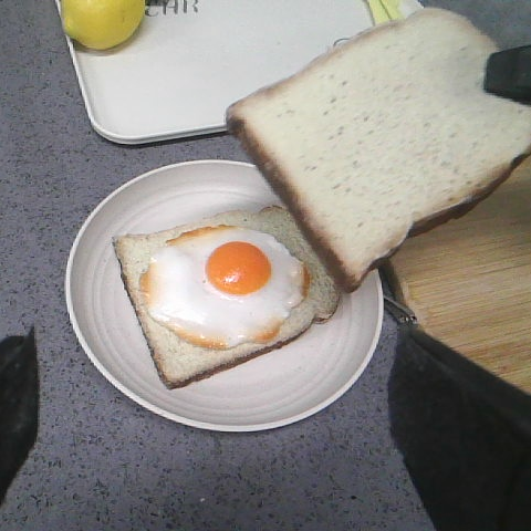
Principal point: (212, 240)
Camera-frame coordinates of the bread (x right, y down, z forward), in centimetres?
8.6, -5.2, 26.6

